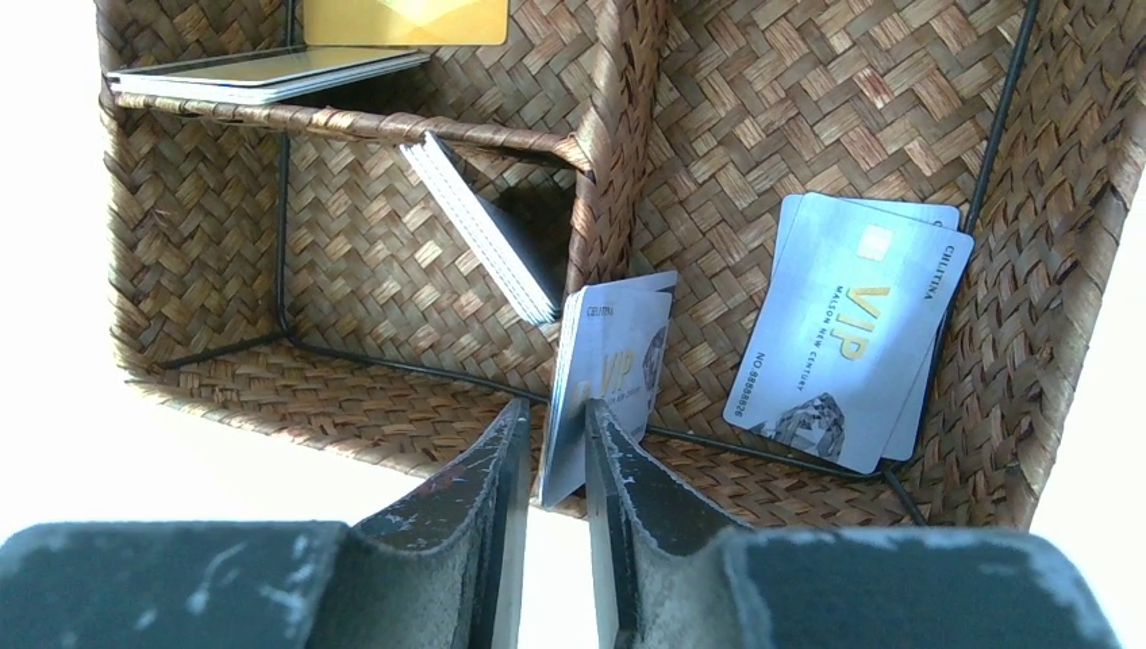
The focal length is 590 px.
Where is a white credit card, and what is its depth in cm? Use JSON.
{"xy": [869, 269], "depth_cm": 18.8}
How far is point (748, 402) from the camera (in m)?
0.207
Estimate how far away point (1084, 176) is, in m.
0.128
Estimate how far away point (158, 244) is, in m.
0.191
